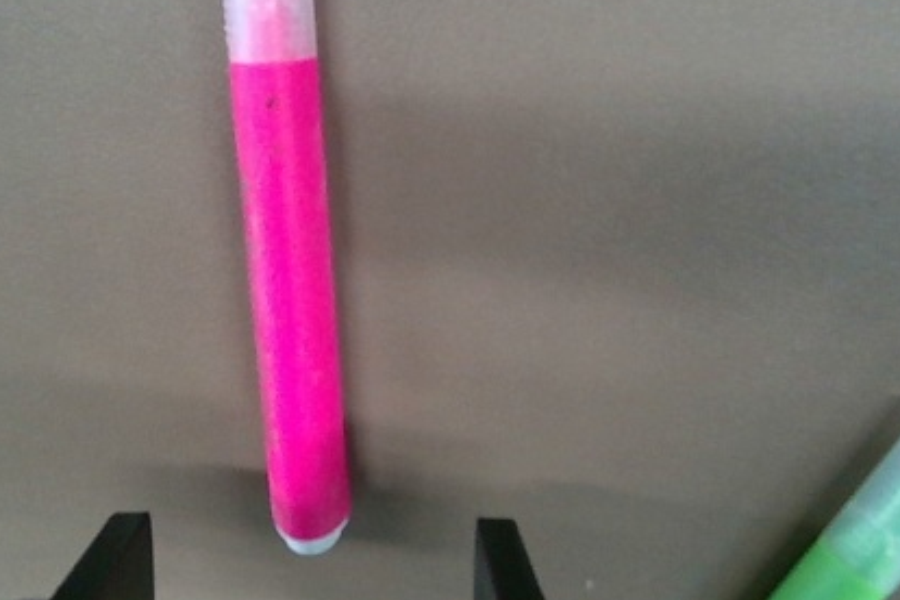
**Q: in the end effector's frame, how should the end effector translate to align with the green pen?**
10.8 centimetres to the right; 0.3 centimetres down

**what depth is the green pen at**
16.1 centimetres

